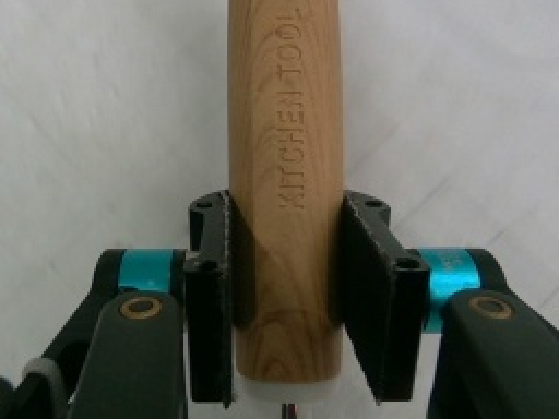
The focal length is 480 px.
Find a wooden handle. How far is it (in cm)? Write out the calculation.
Position in the image: (284, 66)
Edge pixels: (230, 168), (341, 168)
Apparent span = 341 − 230 = 111 px
Physical span ≈ 2.2 cm
Depth = focal length × physical span / apparent span = 480 × 2.2 / 111 = 9.5 cm
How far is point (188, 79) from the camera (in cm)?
13.6
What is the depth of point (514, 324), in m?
0.063
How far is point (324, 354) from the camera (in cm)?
8.9
